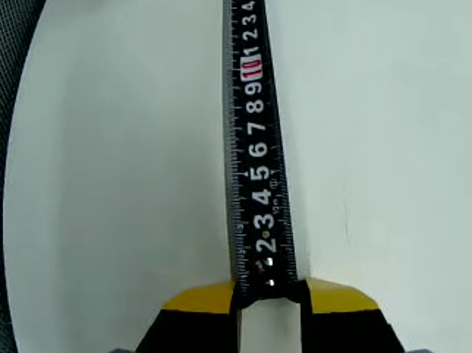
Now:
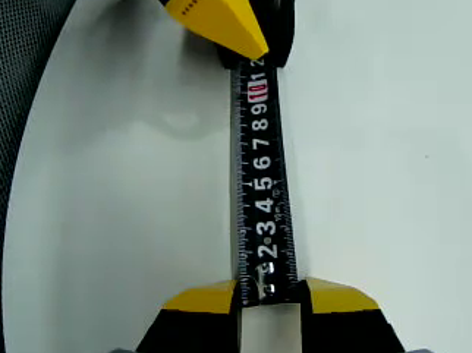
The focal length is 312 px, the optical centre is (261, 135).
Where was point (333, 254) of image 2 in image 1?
[307, 71]
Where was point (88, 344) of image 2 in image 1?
[81, 174]
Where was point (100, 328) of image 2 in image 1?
[94, 155]
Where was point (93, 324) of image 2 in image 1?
[88, 152]
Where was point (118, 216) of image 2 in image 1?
[120, 54]
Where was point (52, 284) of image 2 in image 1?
[54, 125]
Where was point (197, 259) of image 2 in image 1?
[186, 78]
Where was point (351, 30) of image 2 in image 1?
out of view
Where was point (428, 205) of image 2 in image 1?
[395, 43]
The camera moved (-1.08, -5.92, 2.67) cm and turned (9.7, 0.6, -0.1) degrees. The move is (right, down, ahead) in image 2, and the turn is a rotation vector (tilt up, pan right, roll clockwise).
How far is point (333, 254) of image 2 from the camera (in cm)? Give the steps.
Match in image 1: (307, 71)
Lens distortion: too large to triangulate
Estimated depth ≈ 13.1 cm
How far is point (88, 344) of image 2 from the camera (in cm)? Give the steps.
Match in image 1: (81, 174)
Lens distortion: too large to triangulate
Estimated depth ≈ 11.0 cm
